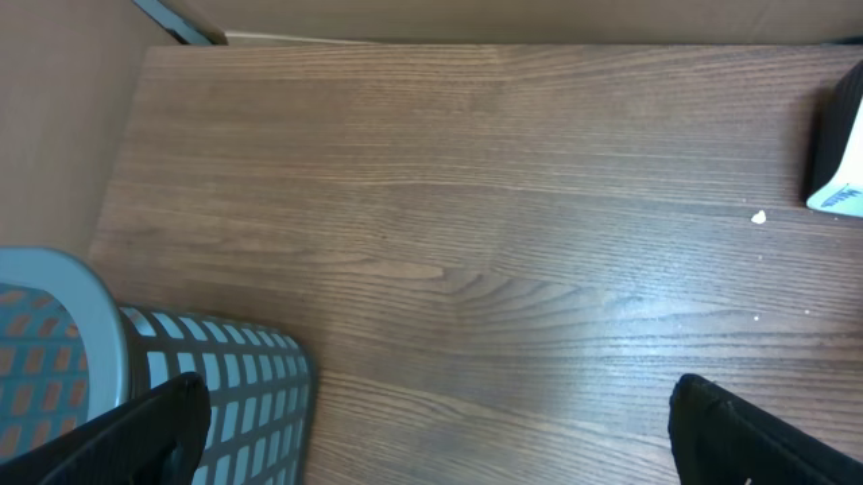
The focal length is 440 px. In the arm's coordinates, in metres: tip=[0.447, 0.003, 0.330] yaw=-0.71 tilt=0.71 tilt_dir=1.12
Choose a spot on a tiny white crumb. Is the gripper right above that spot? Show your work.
Tiny white crumb: at (759, 214)
Going straight down, the gripper lands at: (507, 356)
Error right in the image ≈ 0.227 m
Error up in the image ≈ 0.127 m
Image right, in the arm's axes = (cos(yaw), sin(yaw)) = (cos(-0.71), sin(-0.71)) = (0.758, -0.652)
Image up, in the arm's axes = (-sin(yaw), cos(yaw)) = (0.652, 0.758)
Move = error right × image right + error up × image up = 0.227 × (0.758, -0.652) + 0.127 × (0.652, 0.758) = (0.255, -0.052) m
New position = tip + move = (0.447, 0.003) + (0.255, -0.052) = (0.702, -0.049) m
Distance to move = √(0.255² + (-0.052)²) = 0.260 m
Lined up (within 0.02 m)? 0.260 ≥ 0.02, so no
